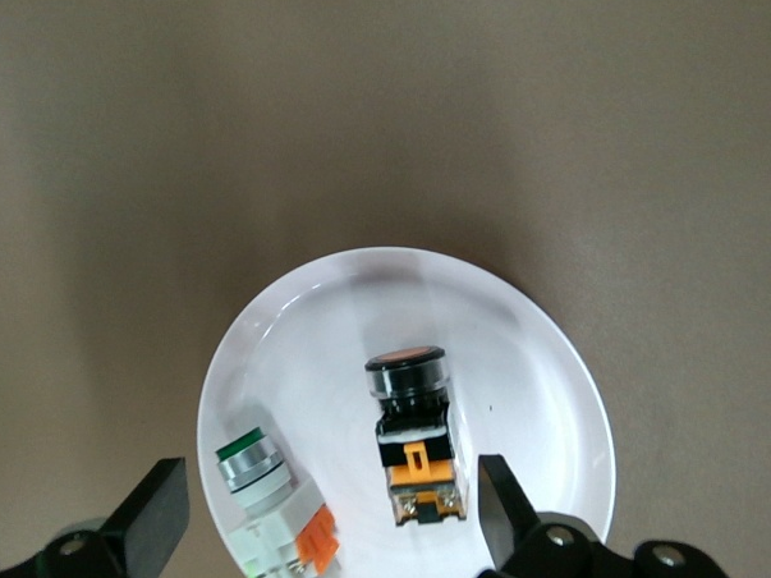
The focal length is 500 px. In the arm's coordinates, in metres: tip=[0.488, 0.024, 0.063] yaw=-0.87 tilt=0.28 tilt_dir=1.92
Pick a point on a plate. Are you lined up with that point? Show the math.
Plate: pixel (287, 371)
Spot straight below the gripper: (379, 408)
Error right in the image ~ -0.045 m
Error up in the image ~ 0.016 m
Image right, in the arm's axes = (cos(yaw), sin(yaw)) = (cos(-0.87), sin(-0.87)) = (0.645, -0.764)
Image up, in the arm's axes = (-sin(yaw), cos(yaw)) = (0.764, 0.645)
Move = error right * image right + error up * image up = -0.045 * (0.645, -0.764) + 0.016 * (0.764, 0.645) = (-0.017, 0.045) m
New position = tip + move = (0.488, 0.024) + (-0.017, 0.045) = (0.471, 0.069) m
Length of the move = sqrt((-0.017)**2 + 0.045**2) = 0.048 m
Lined up (within 0.02 m)? 0.048 >= 0.02, so no
